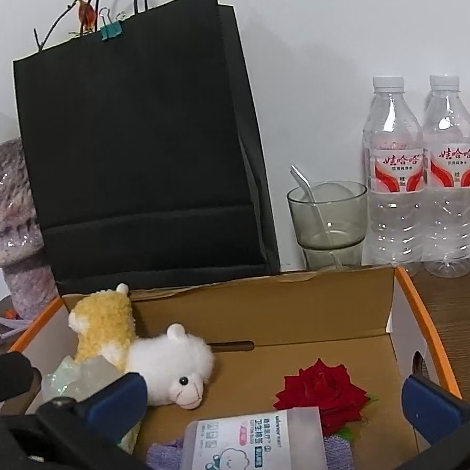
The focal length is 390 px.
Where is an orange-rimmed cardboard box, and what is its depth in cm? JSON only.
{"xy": [366, 319], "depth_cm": 34.4}
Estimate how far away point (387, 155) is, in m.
0.372
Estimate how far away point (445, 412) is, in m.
0.098
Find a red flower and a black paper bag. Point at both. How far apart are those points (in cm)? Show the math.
Red flower: pixel (322, 386), depth: about 25.9 cm
Black paper bag: pixel (141, 133), depth: about 33.7 cm
Offset in the image plane: about 26.5 cm
Depth offset = 33.7 - 25.9 = 7.8 cm
Total distance = sqrt(offset in the image plane^2 + depth offset^2) = sqrt(26.5^2 + 7.8^2) = 27.6 cm
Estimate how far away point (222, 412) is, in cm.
29.7
